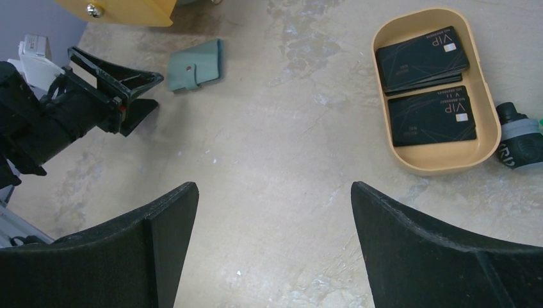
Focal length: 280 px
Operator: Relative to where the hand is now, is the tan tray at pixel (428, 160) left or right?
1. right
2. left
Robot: 1
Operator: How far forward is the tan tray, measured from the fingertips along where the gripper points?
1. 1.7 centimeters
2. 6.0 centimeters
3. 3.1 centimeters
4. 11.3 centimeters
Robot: 4
